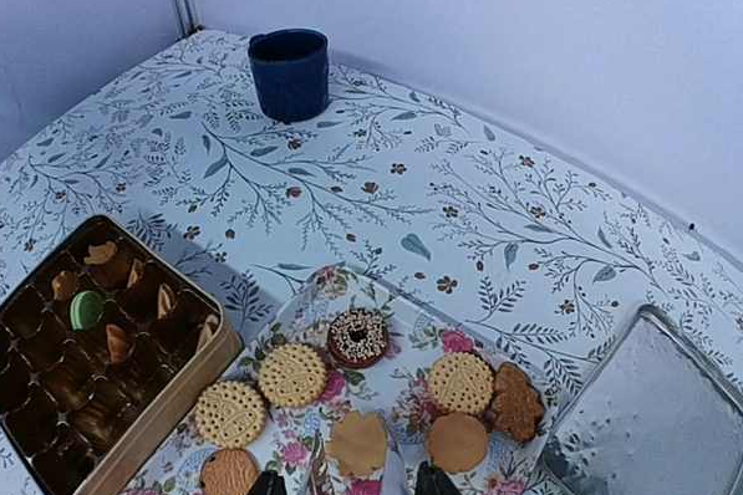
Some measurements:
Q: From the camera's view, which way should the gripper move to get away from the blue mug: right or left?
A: Right.
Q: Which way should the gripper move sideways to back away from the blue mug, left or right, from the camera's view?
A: Right.
